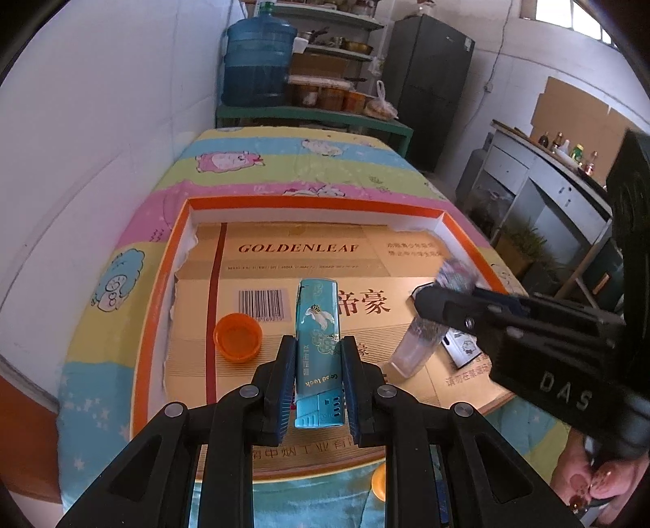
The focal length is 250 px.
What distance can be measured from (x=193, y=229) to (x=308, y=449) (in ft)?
0.711

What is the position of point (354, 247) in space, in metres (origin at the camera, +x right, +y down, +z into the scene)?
(0.034, -0.030, 0.247)

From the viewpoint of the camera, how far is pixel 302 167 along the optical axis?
0.377 metres

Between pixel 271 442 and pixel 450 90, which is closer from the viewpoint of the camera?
pixel 271 442

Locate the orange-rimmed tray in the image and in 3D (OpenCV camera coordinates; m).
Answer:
[280,205], at (-0.041, -0.073, 0.243)

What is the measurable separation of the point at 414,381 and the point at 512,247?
1305mm

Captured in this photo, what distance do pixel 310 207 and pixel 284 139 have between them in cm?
34.4

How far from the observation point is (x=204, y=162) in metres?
0.358

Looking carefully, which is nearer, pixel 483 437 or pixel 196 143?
pixel 483 437

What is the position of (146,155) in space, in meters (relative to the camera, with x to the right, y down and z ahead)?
(-0.249, -0.176, 0.263)

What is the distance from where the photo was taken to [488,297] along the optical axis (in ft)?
0.388

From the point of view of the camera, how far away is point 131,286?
0.168m

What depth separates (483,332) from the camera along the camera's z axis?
0.091 metres

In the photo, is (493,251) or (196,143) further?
(196,143)

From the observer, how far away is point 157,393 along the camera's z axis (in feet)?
0.374

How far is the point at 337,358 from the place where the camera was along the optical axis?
0.117m

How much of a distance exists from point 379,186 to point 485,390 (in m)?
0.327

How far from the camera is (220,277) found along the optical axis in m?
0.186
